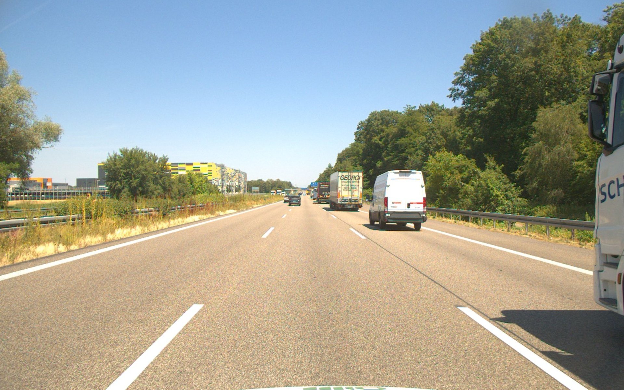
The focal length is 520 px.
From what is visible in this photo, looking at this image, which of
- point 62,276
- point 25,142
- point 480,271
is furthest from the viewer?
point 25,142

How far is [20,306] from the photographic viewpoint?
7.36 m

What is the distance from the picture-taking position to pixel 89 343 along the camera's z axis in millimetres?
5458

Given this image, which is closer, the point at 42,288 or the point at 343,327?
the point at 343,327

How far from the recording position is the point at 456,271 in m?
11.0

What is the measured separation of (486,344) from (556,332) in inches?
41.9

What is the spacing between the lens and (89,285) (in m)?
9.02

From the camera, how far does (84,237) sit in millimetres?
16899

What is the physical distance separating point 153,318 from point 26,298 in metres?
2.52

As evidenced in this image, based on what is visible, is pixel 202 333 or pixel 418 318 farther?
pixel 418 318

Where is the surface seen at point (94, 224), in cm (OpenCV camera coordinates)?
(-757, 106, 1784)

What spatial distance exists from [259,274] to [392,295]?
3.19 metres

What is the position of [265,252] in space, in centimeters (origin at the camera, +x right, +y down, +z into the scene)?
(-145, 160, 1458)

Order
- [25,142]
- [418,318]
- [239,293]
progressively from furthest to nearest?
[25,142]
[239,293]
[418,318]

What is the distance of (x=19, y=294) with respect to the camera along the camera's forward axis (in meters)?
8.18

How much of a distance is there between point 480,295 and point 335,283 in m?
2.52

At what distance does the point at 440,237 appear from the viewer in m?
20.0

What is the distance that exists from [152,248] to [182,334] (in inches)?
391

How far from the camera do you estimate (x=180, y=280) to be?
31.8 feet

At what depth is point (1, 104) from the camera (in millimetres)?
52776

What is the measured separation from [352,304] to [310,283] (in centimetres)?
191

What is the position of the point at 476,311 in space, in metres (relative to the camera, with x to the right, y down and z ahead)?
(2.19, 1.57, 7.22)
